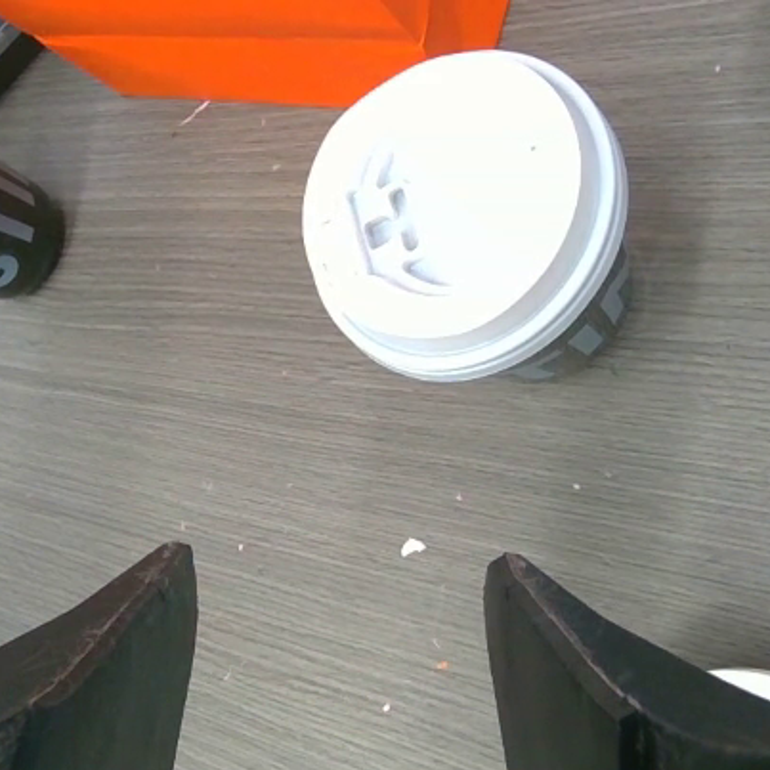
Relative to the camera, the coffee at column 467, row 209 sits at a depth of 21.4 cm.
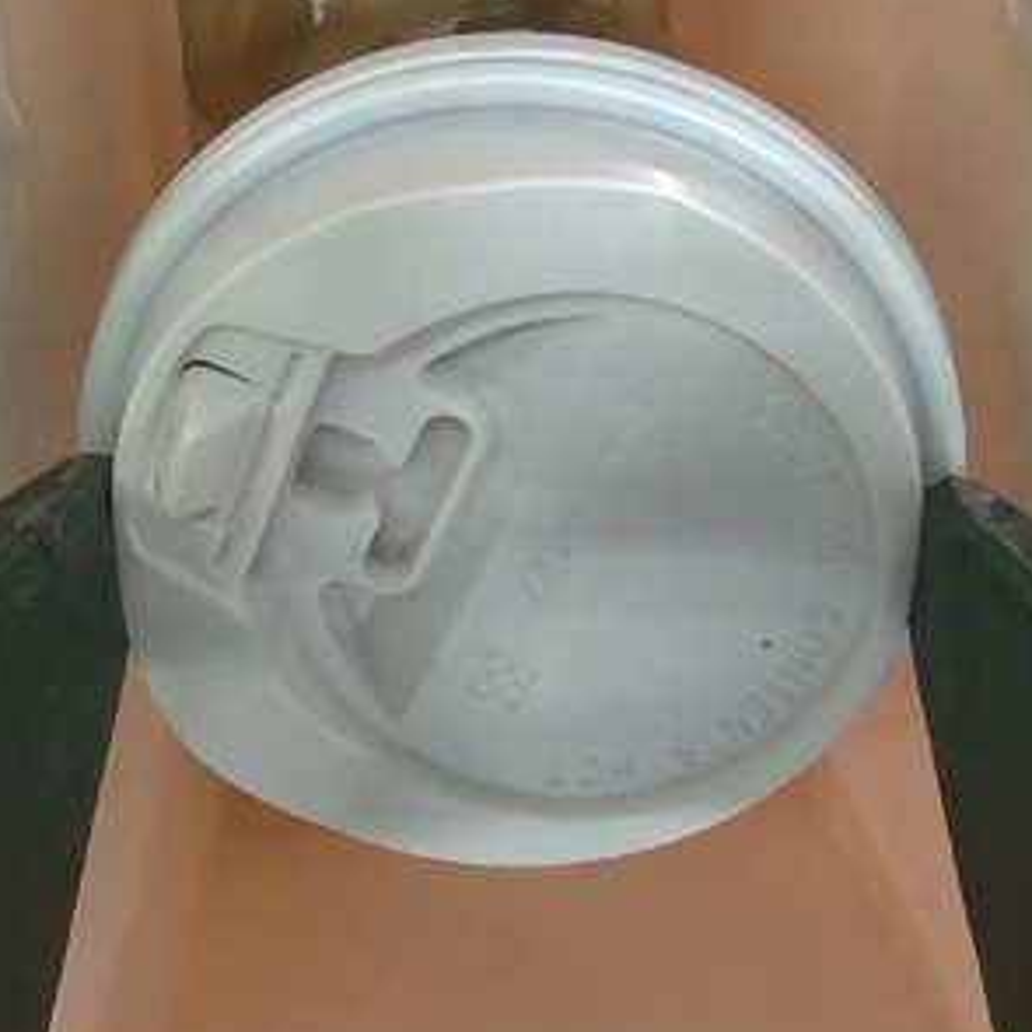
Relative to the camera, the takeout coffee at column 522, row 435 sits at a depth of 13.8 cm.
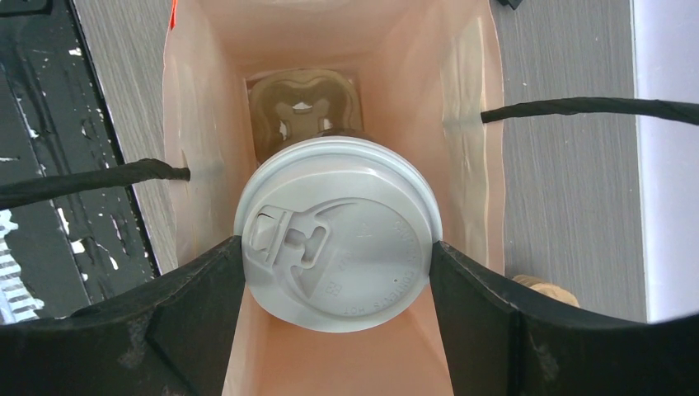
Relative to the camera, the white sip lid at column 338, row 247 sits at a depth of 14.1 cm.
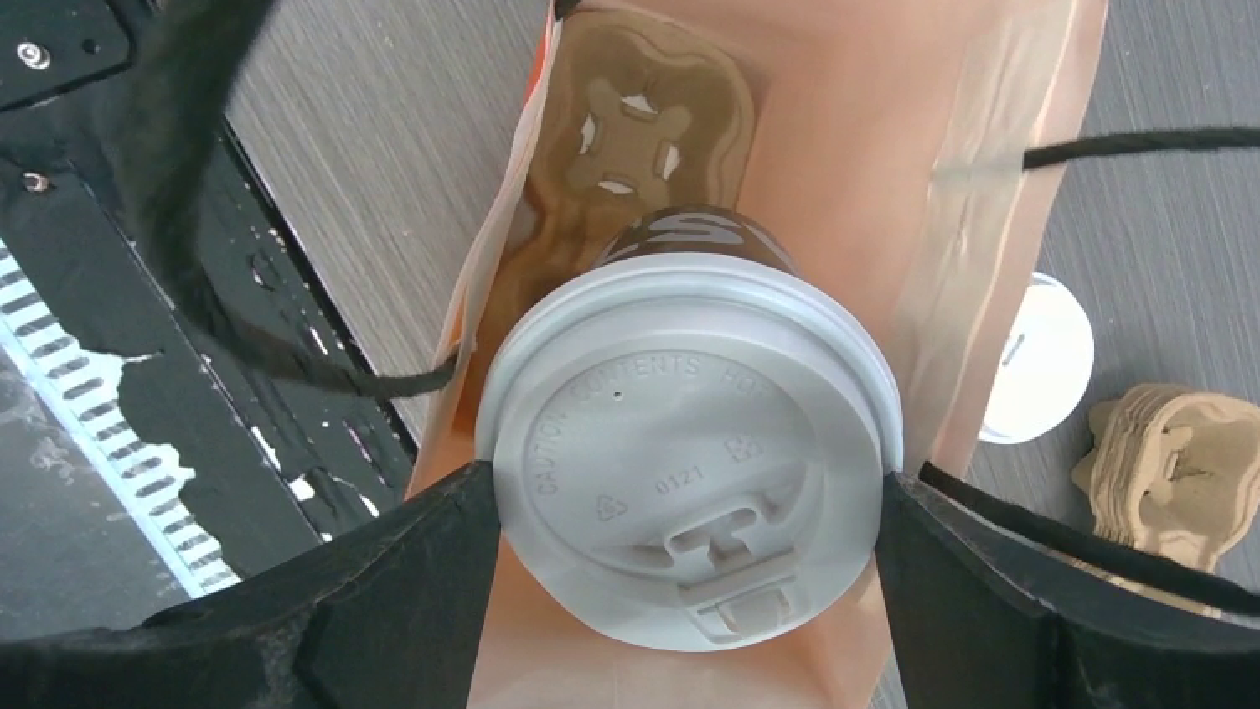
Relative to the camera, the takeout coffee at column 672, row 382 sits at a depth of 12.9 cm.
